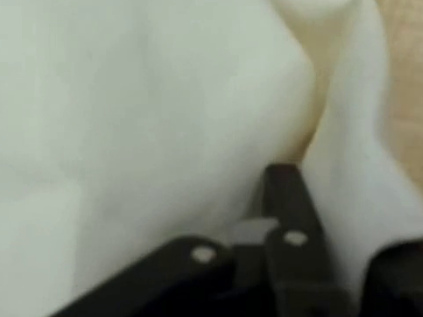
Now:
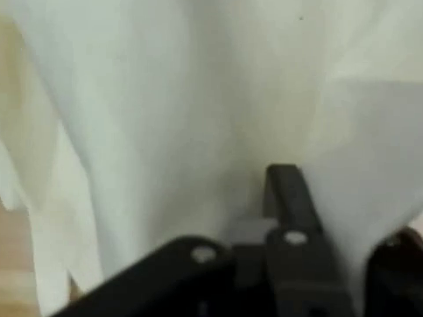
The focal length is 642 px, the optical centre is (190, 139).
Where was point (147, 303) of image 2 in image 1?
on the gripper
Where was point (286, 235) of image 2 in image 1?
on the gripper
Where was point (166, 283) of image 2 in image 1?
on the gripper
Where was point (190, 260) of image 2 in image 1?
on the gripper
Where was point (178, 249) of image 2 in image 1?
on the gripper
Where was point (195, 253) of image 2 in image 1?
on the gripper
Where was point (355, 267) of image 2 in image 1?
on the gripper
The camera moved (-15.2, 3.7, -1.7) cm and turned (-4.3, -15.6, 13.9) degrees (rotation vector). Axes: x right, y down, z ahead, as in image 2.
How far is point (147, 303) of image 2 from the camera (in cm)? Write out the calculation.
Match in image 1: it moves with the camera, so can't triangulate
Depth ≈ 10.4 cm
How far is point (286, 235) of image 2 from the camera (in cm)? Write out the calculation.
Match in image 1: it moves with the camera, so can't triangulate
Depth ≈ 12.7 cm
